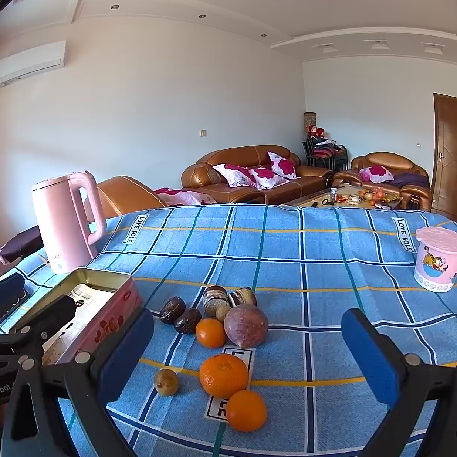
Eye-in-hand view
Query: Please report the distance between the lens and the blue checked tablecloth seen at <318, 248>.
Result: Maybe 417 mm.
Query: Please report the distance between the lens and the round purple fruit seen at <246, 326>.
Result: Maybe 224 mm.
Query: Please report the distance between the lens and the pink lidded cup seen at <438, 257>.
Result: Maybe 257 mm.
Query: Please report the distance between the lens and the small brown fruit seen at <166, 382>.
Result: Maybe 179 mm.
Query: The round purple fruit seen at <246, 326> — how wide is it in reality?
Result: Best guess: 48 mm.
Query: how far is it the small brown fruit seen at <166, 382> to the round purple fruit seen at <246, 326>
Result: Approximately 101 mm.
